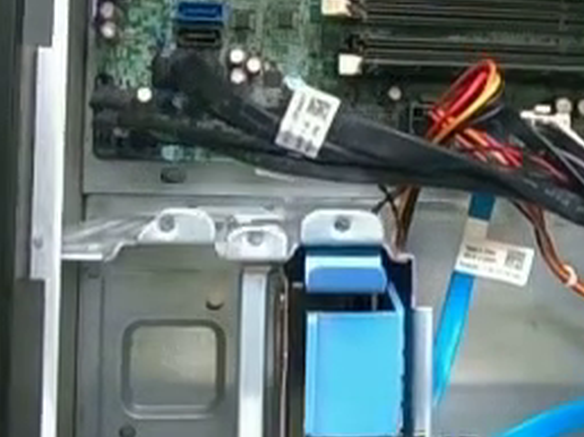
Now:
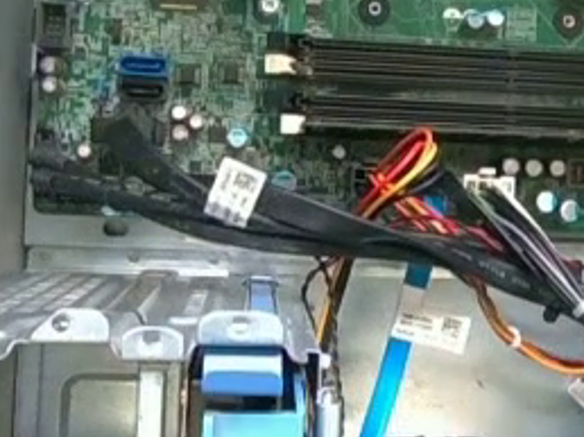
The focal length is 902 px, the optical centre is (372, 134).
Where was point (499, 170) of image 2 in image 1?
[553, 109]
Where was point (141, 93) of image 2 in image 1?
[198, 38]
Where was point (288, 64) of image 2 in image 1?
[344, 6]
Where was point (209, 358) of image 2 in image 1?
[310, 259]
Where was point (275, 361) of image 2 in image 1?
[375, 260]
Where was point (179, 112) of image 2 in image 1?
[237, 55]
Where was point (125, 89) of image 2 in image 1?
[182, 34]
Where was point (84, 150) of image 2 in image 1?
[145, 95]
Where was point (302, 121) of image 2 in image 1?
[359, 61]
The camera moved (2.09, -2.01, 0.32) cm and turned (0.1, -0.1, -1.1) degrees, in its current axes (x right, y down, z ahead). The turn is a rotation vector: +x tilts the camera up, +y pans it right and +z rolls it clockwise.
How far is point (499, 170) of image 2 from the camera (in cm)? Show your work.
In image 1: (553, 109)
Lens distortion: small
Corrected for the turn = (553, 109) rotated by (-0.1, 0.1, 1.1) degrees = (555, 114)
Shift in x = 555 - 499 = 56 px
Pixels from centre = 555 - 372 = 183 px
Depth = (focal length * move right - pixels from centre * move ahead) / shift = (902 * 2.09 - 183 * 0.32) / 56 = (1885.18 - 58.56) / 56 = 1826.62 / 56 = 32.6 cm
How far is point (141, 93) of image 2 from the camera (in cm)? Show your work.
In image 1: (198, 38)
Lens distortion: small
Corrected for the turn = (198, 38) rotated by (-0.1, 0.1, 1.1) degrees = (202, 36)
Shift in x = 202 - 141 = 61 px
Pixels from centre = 202 - 372 = -170 px
Depth = (focal length * move right - pixels from centre * move ahead) / shift = (902 * 2.09 - (-170) * 0.32) / 61 = (1885.18 - (-54.4)) / 61 = 1939.58 / 61 = 31.8 cm
